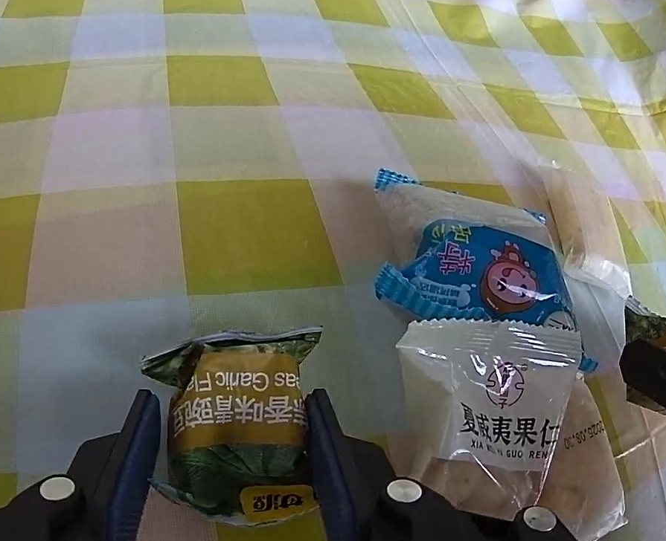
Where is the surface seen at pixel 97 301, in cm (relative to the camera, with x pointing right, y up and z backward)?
(-7.8, -1.0, -13.8)

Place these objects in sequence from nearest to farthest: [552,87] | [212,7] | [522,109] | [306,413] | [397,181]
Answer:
[306,413] < [397,181] < [212,7] < [522,109] < [552,87]

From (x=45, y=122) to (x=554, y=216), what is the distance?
0.876 ft

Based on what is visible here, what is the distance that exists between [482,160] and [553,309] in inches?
5.39

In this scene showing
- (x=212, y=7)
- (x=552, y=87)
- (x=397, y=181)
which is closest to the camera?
(x=397, y=181)

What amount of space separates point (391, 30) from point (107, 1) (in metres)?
0.21

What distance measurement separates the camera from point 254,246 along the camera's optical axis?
0.17 metres

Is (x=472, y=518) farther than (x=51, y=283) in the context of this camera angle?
No

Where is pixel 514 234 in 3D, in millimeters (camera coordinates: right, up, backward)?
(62, 12, -146)

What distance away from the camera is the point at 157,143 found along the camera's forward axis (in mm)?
189

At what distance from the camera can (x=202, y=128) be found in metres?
0.20

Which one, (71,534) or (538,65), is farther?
(538,65)

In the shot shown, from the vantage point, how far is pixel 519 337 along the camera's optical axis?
12.7 centimetres

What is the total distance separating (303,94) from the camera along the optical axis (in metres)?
0.24

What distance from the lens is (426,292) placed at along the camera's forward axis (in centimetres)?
13.8

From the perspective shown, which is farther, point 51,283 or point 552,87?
point 552,87

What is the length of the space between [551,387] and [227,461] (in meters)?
0.10

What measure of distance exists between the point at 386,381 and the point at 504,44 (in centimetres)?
35.3

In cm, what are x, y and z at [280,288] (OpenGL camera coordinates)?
(-1.8, -0.6, -16.1)

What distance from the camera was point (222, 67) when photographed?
9.41 inches

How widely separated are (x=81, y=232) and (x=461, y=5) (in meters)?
0.39

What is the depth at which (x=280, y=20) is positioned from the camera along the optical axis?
0.936ft

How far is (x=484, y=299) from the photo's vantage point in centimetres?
13.5
